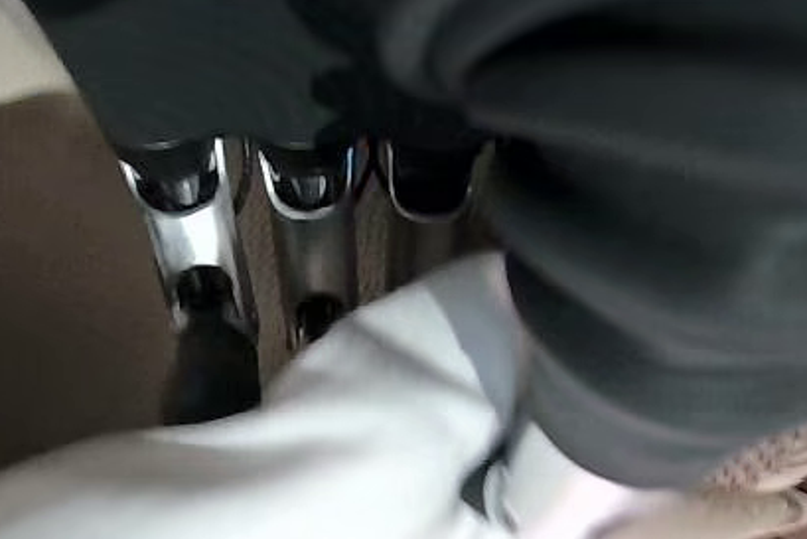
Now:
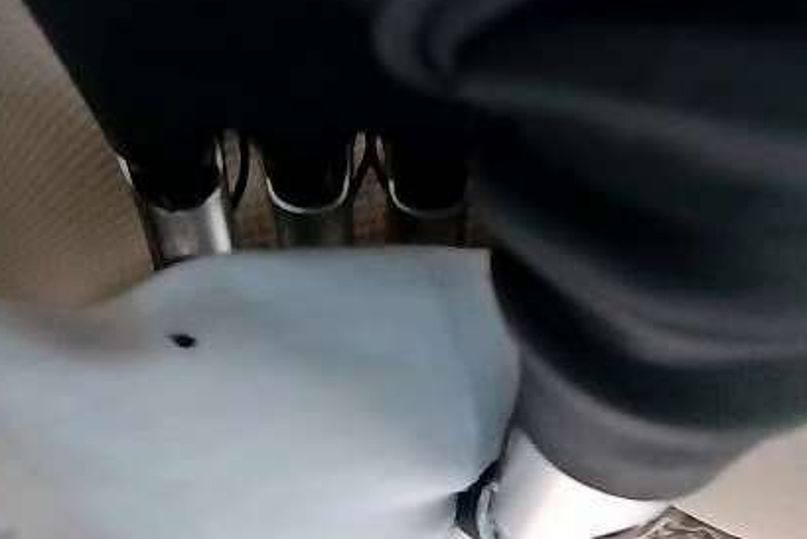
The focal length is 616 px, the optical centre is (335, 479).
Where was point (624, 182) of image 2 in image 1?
on the gripper
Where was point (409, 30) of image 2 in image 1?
on the gripper
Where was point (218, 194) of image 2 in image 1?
on the gripper
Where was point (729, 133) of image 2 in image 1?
on the gripper
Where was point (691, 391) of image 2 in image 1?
on the gripper
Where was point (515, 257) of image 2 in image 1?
on the gripper
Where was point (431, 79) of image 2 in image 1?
on the gripper
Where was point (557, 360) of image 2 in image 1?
on the gripper
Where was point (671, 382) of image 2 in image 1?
on the gripper
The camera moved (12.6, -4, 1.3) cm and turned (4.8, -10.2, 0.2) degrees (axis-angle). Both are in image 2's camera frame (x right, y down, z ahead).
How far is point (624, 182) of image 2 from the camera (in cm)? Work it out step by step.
Same point in image 1: it moves with the camera, so can't triangulate
Estimated depth ≈ 6.0 cm
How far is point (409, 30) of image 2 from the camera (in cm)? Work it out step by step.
Same point in image 1: it moves with the camera, so can't triangulate
Estimated depth ≈ 6.0 cm
